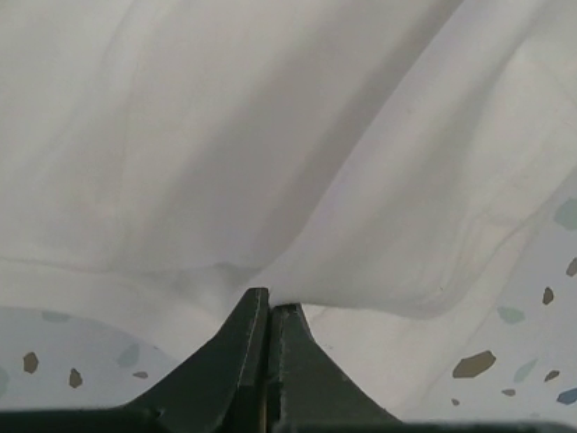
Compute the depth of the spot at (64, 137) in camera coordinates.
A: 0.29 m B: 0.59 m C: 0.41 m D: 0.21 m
D
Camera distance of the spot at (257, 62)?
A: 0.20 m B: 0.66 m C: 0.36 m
A
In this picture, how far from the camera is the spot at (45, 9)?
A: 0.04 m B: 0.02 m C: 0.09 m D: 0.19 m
D
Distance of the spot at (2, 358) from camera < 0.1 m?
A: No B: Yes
A
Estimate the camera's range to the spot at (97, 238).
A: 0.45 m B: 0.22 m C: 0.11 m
B
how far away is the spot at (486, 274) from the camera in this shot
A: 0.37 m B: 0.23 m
B
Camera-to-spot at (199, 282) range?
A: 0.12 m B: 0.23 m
B
